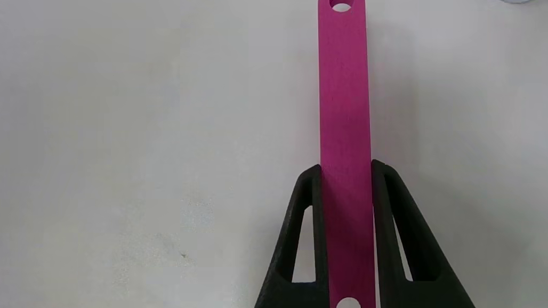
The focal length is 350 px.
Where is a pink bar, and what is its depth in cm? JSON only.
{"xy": [344, 69], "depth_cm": 12.7}
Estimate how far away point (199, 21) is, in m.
0.16
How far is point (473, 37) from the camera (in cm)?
15.9
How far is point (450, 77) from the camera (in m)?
0.16
